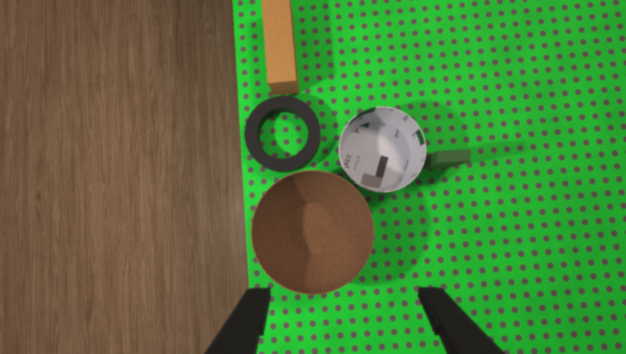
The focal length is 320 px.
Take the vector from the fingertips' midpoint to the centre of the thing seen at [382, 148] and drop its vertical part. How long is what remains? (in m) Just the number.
0.13
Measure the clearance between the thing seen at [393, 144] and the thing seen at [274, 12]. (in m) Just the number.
0.09
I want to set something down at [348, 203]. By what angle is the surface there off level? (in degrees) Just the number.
53
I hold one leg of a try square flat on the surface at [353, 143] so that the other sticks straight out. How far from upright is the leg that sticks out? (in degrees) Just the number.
0
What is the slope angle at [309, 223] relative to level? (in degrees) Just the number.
0
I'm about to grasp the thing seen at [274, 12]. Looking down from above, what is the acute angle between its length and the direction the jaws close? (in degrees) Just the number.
85
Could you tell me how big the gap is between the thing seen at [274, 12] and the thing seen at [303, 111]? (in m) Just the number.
0.01
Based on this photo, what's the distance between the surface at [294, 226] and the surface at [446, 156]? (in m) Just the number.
0.23
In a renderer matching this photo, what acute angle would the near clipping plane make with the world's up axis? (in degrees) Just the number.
84
